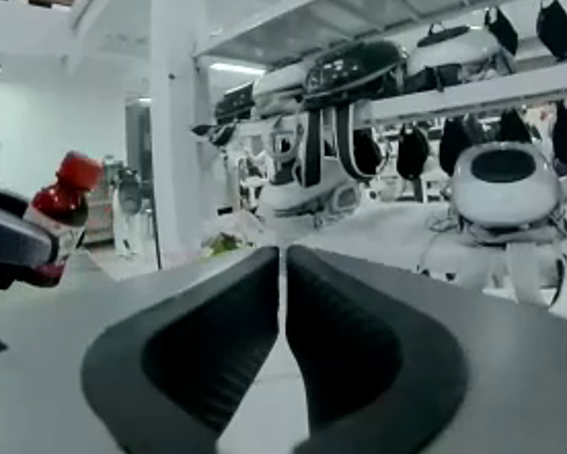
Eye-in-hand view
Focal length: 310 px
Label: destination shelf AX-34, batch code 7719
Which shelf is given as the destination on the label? The destination shelf is AX-34.
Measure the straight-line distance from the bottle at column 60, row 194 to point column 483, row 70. 90.4 cm
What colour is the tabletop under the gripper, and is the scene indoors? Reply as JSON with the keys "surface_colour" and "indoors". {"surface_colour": "grey", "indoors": true}
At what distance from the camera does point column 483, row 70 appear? 65.6 cm
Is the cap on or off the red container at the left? The cap is on
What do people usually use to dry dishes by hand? A tea towel
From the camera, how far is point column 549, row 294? 59.5 cm
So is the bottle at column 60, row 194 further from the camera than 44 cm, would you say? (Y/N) N
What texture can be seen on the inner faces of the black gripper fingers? The inner faces have a ribbed texture with rows of ridges.
